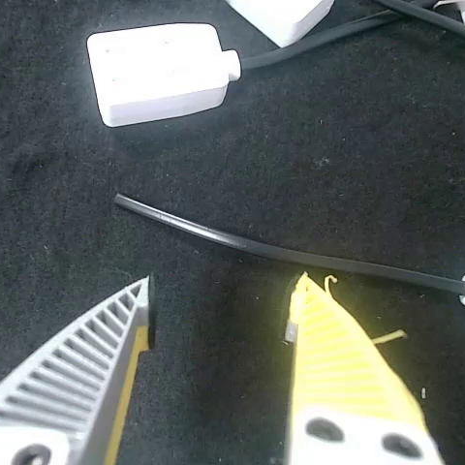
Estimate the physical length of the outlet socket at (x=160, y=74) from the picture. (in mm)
About 55mm
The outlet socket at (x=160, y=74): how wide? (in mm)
About 32mm
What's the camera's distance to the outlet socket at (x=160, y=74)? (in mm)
About 156mm
